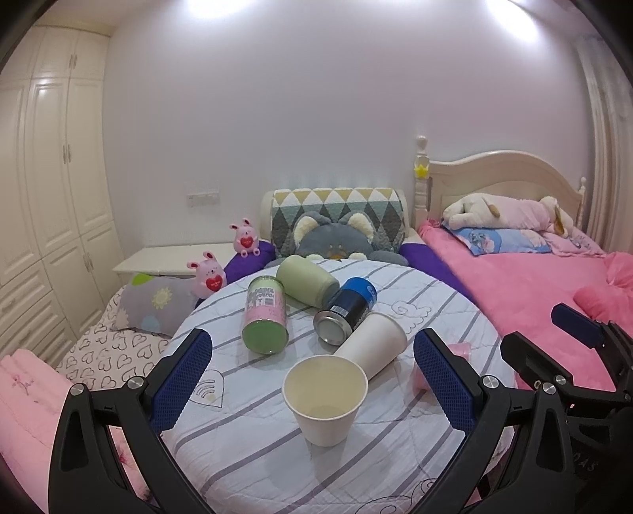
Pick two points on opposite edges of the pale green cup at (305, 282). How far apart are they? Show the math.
True size ≈ 7.5 cm
Endpoints: (294, 299), (318, 265)
Size in pixels = √((318 − 294)² + (299 − 265)²) = 42 px
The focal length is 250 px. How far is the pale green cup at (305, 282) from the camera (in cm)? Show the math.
Distance from the camera = focal length × true size ÷ size in pixels = 250 × 7.5 ÷ 42 = 44.6 cm
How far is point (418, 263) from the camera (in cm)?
89.6
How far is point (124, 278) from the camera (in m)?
1.251
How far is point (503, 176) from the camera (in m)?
1.098
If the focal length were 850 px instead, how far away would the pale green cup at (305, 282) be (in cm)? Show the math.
Distance from the camera = focal length × true size ÷ size in pixels = 850 × 7.5 ÷ 42 = 151.8 cm
